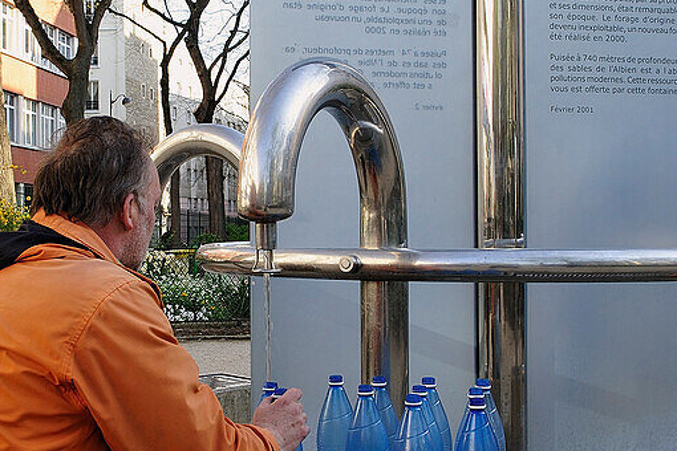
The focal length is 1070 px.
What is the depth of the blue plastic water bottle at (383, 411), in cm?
294.9
